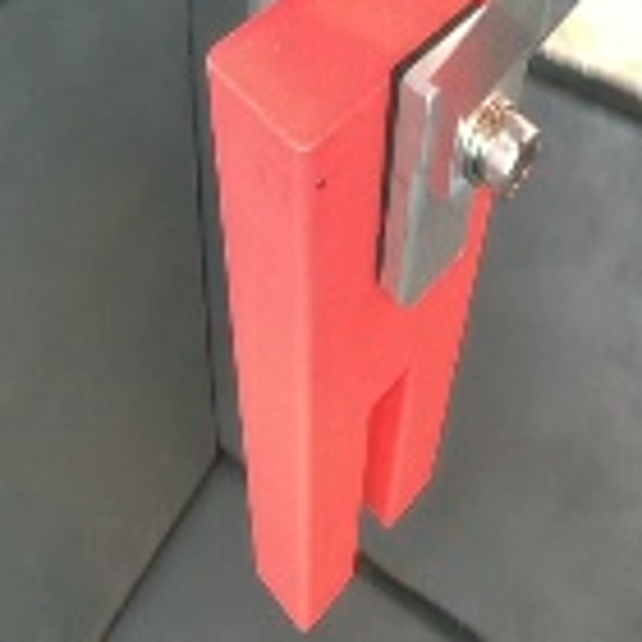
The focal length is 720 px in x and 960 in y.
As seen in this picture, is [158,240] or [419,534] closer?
[419,534]

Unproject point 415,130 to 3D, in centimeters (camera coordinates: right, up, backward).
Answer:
(1.6, 2.4, -12.2)

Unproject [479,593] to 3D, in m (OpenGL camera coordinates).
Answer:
(0.079, -0.102, -0.356)

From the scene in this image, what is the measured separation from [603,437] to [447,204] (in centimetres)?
23.0

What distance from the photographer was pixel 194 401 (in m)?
0.405

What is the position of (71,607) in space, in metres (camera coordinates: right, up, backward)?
(-0.123, -0.106, -0.349)

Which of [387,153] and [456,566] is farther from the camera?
[456,566]

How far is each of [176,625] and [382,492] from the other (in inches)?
6.91

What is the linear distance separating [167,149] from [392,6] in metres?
0.291

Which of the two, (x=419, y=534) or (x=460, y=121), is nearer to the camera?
(x=460, y=121)

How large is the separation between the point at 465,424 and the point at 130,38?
0.782 ft

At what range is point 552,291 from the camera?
1.130ft

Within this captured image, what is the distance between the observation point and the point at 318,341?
0.148 metres

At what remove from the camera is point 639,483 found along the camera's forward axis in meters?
0.330

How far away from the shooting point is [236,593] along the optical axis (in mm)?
377

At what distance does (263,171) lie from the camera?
0.126m

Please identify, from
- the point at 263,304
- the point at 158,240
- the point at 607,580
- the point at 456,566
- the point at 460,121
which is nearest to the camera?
the point at 460,121

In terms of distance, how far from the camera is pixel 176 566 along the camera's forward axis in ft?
1.264

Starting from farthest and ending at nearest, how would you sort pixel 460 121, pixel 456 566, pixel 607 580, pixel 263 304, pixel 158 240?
pixel 158 240 → pixel 456 566 → pixel 607 580 → pixel 263 304 → pixel 460 121

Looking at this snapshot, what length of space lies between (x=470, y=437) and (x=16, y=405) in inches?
8.71

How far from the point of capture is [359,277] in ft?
0.486

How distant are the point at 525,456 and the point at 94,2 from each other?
285 millimetres

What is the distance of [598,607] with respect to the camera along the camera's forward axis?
1.100 feet
